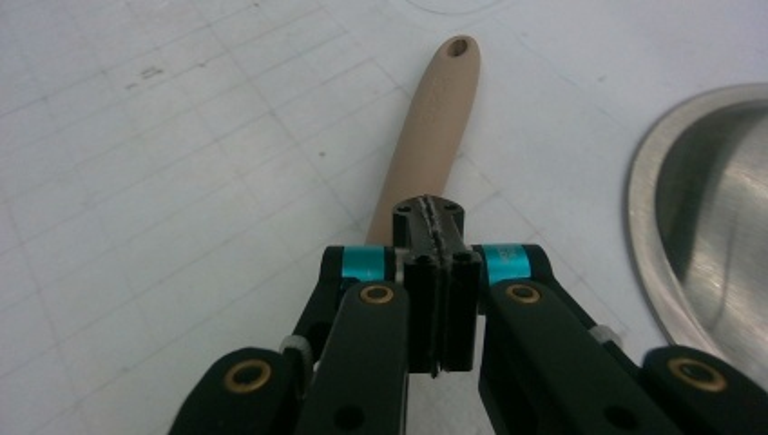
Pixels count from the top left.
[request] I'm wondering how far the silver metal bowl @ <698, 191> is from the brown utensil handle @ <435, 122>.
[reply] 9.5 centimeters
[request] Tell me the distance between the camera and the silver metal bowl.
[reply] 13.7 centimeters
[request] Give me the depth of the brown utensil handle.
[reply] 13.6 centimeters
